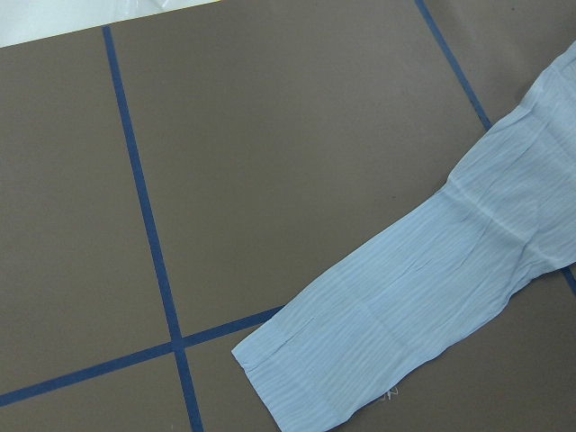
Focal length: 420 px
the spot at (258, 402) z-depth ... 385 millimeters
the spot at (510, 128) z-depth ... 492 millimeters
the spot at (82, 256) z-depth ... 422 millimeters
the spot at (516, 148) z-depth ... 483 millimeters
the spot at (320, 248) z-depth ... 436 millimeters
